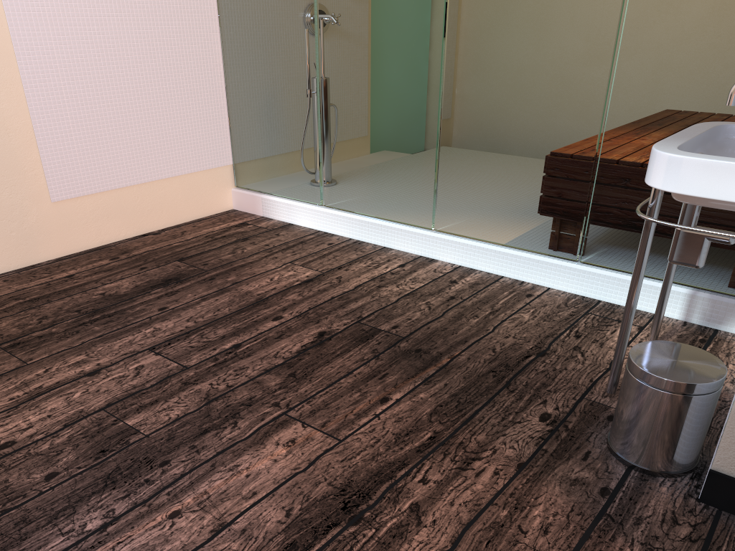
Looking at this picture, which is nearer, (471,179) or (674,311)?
(674,311)

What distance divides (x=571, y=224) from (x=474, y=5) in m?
0.93

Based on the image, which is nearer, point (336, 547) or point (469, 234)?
point (336, 547)

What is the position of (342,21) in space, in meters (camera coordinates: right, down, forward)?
(-0.11, -1.26, 2.85)

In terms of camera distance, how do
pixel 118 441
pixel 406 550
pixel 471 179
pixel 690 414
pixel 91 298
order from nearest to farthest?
pixel 406 550
pixel 690 414
pixel 118 441
pixel 91 298
pixel 471 179

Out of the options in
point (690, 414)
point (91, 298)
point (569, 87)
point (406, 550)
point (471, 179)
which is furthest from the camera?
point (471, 179)

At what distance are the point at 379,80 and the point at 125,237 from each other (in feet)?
4.89

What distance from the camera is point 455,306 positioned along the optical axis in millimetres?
2480

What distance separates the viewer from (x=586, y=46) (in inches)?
89.1

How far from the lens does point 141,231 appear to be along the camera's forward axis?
3280mm

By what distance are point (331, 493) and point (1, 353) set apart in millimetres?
1320

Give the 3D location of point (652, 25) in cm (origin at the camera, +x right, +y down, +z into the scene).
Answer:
(95, -92, 212)

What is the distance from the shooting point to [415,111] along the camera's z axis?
2.78 metres

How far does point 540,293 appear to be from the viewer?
2.61 m

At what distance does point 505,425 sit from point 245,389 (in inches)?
30.5

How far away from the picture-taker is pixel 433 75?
267 centimetres

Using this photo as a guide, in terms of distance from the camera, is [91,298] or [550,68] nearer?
[550,68]

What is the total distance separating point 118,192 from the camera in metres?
3.12

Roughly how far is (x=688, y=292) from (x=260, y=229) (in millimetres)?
2057

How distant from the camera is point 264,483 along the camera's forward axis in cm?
155

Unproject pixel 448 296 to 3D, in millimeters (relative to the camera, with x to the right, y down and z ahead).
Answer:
(326, -17, 2569)

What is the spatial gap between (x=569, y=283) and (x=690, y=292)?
0.45 m

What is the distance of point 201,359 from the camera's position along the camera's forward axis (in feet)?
6.86
